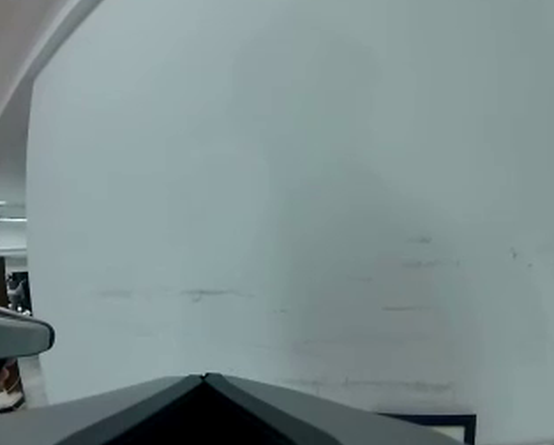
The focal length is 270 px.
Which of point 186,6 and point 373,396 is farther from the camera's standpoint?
point 186,6

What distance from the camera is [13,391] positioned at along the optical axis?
117.4 centimetres

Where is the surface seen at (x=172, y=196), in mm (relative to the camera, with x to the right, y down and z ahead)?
(-211, -55, 514)

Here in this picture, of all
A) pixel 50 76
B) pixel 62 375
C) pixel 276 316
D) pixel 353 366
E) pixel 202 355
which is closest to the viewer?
pixel 353 366

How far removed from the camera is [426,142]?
0.359 meters

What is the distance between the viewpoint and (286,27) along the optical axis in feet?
1.451

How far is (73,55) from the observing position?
29.51 inches

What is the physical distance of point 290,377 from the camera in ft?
1.320

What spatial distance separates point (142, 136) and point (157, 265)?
30.7 cm

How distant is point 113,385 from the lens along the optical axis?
1.852ft

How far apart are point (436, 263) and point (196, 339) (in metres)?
0.425

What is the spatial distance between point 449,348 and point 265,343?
0.902ft

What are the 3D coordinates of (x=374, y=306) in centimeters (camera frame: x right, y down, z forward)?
(14.1, 11.5, 37.0)

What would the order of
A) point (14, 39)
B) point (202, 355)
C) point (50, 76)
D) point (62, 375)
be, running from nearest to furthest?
point (202, 355) < point (62, 375) < point (50, 76) < point (14, 39)

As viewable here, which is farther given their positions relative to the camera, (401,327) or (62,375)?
(62,375)

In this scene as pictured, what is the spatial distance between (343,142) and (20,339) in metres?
0.443

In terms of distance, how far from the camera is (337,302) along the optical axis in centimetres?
39.0

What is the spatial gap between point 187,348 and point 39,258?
792 mm

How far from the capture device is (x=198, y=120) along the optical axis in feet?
1.641

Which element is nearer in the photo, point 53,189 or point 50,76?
point 53,189

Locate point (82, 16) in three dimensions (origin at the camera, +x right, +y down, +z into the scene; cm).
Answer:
(-71.0, -85.4, 74.1)

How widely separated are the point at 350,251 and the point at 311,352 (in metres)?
0.165

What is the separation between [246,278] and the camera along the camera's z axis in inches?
17.50
